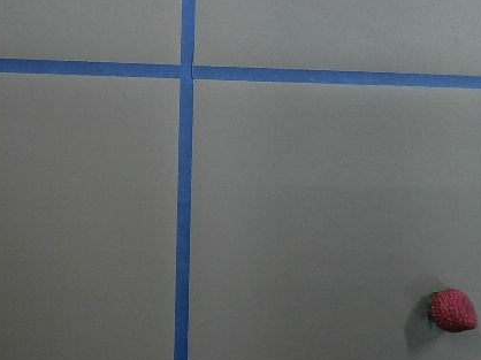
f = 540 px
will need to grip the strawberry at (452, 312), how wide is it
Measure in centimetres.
3.1
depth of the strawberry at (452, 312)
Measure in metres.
0.378
